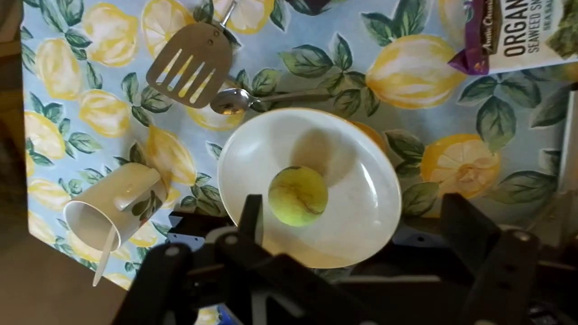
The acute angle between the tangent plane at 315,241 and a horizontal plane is 33°.
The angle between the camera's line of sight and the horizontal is 57°.
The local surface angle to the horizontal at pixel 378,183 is 39°.
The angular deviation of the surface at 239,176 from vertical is 65°.
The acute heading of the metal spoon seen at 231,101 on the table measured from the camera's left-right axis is 2°.
